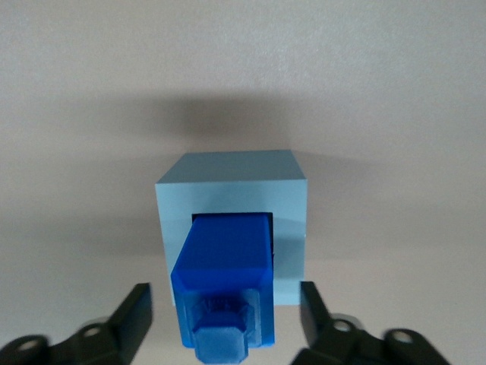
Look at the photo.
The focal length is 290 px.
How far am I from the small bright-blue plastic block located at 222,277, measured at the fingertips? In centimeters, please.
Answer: 3.1 cm
